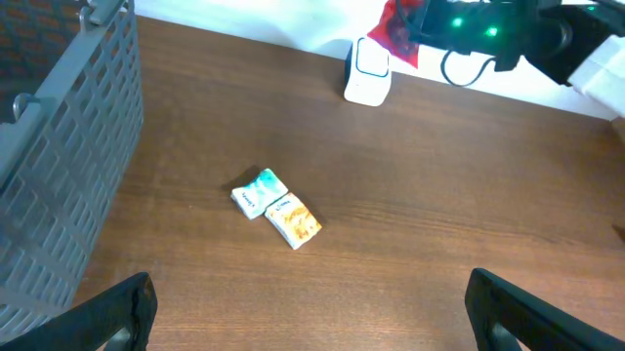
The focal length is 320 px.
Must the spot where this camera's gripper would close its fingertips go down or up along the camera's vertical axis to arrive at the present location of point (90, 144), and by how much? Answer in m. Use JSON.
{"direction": "up", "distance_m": 0.065}

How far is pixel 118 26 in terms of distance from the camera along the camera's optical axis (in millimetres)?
316

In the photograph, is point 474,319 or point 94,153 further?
point 94,153

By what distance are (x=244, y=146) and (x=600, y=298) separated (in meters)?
0.722

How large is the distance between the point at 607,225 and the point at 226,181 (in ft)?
2.720

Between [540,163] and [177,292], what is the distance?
2.695ft

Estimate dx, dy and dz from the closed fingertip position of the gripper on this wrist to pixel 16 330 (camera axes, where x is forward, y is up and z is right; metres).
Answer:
(0.171, -0.096, -0.250)

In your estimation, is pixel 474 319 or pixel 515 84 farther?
pixel 515 84

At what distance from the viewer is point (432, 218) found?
588mm

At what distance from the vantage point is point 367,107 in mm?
695

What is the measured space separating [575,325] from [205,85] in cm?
63.9

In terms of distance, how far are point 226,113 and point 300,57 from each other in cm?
24.5

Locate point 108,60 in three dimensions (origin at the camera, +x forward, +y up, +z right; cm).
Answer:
(31.2, 11.5, -20.3)

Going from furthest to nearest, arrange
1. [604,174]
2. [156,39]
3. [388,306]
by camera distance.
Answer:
[604,174] → [156,39] → [388,306]

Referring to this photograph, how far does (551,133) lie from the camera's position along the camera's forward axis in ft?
2.727

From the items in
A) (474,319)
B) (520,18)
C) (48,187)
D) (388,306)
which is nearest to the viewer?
(474,319)

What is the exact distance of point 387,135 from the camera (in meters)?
0.668

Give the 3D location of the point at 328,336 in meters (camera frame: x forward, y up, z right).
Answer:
(0.440, -0.224, 0.021)

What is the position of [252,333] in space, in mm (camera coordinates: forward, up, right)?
(417, -209, -81)

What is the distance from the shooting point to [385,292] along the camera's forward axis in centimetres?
49.2

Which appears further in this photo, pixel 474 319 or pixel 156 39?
pixel 156 39

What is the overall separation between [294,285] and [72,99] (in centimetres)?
34.7

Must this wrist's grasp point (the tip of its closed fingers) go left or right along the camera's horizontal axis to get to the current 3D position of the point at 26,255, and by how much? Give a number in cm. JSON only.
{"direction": "left", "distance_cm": 22.8}

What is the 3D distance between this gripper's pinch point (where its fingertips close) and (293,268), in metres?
0.395

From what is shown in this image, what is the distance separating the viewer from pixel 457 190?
64.1 centimetres

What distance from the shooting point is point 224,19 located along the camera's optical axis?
2.219 feet

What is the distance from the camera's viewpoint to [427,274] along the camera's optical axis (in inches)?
20.73
